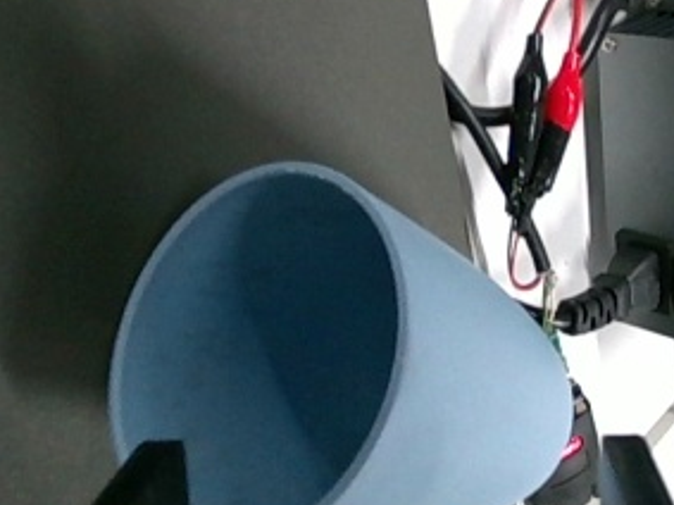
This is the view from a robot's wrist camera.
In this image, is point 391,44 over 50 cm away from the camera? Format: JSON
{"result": false}
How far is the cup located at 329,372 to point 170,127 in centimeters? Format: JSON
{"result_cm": 7.1}
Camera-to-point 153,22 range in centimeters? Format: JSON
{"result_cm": 20.0}
